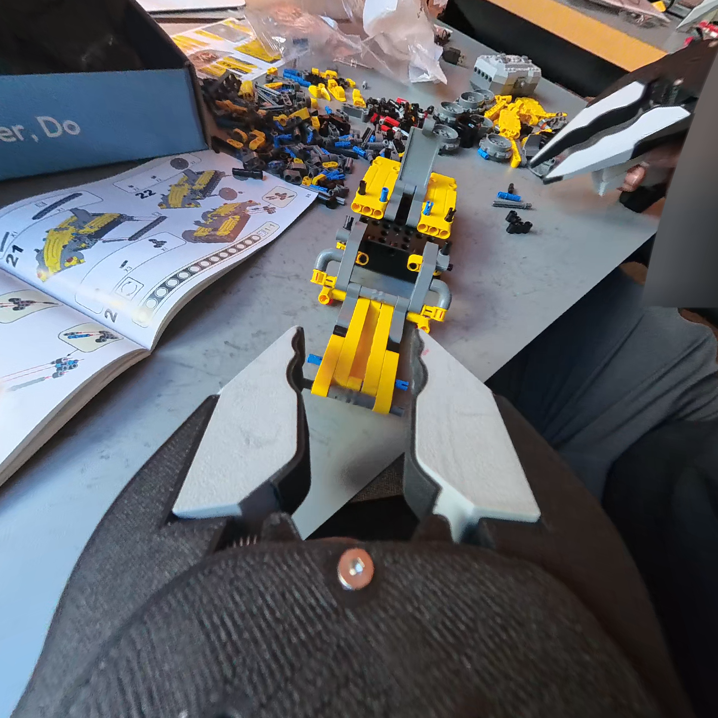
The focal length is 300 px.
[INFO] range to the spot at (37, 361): 13.6 cm
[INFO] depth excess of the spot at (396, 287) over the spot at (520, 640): 16.9 cm
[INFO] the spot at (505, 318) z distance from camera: 22.3 cm
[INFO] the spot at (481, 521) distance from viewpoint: 6.1 cm
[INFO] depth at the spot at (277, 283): 20.3 cm
